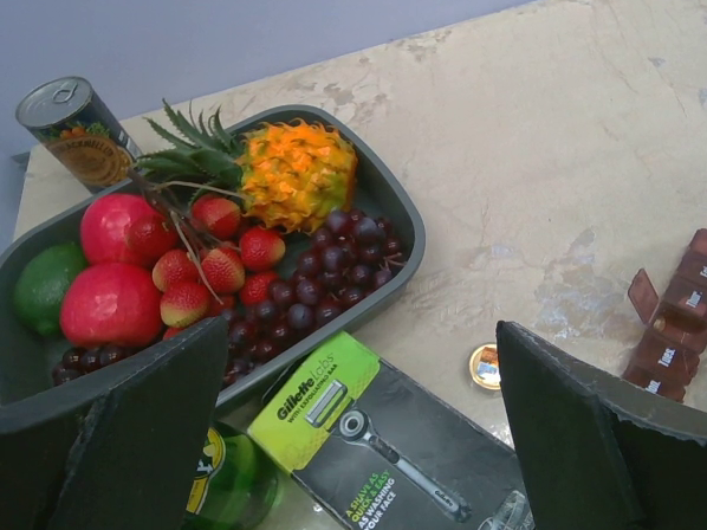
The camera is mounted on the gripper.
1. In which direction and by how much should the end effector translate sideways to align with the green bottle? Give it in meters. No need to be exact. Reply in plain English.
That's 0.08 meters to the left.
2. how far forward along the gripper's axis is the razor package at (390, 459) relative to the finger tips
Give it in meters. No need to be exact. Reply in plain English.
About 0.02 meters along the axis.
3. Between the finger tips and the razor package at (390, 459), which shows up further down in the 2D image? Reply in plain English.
The razor package at (390, 459) is further down in the 2D image.
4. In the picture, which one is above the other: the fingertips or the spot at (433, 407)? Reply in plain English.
The fingertips appear above the spot at (433, 407) in the picture.
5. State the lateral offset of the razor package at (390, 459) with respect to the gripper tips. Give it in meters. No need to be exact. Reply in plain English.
0.01 meters to the right.
